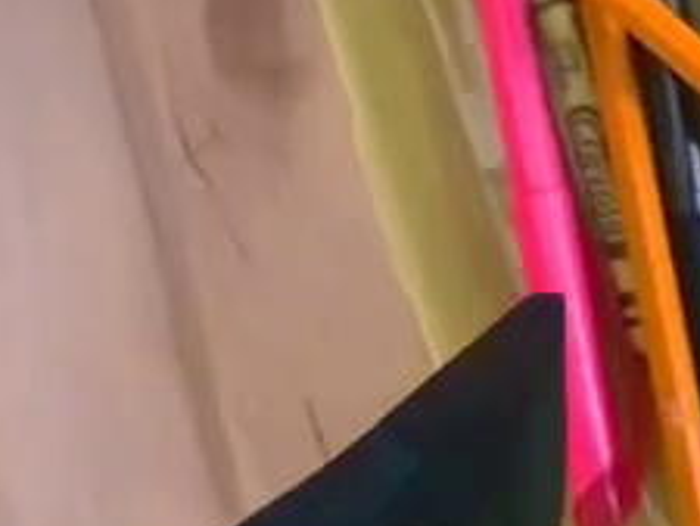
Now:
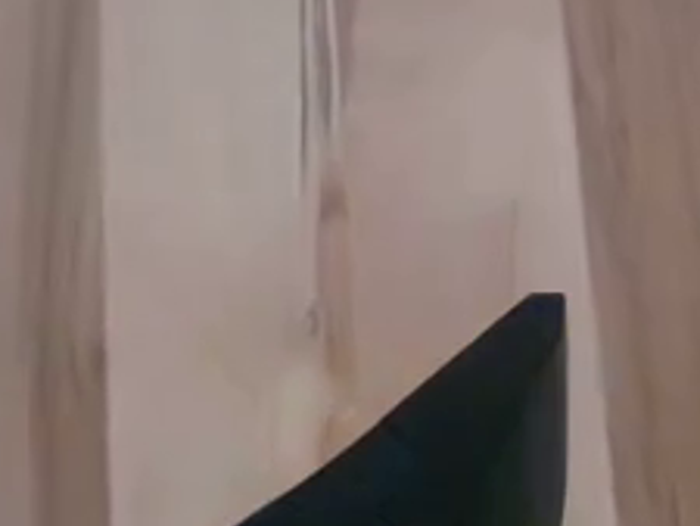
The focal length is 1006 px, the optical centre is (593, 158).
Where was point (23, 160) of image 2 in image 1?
out of view
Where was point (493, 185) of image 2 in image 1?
out of view
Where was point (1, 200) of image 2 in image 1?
out of view
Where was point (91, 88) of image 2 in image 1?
out of view
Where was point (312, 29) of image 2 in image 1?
out of view
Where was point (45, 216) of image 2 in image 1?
out of view
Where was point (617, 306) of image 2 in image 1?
out of view
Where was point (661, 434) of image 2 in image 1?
out of view
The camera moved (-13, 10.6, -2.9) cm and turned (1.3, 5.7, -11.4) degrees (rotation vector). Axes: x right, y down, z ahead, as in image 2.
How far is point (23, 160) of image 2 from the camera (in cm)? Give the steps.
Match in image 1: out of view, so can't triangulate
Depth by eye ≈ 18.3 cm
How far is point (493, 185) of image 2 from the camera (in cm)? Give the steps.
Match in image 1: out of view, so can't triangulate
Depth by eye ≈ 18.9 cm
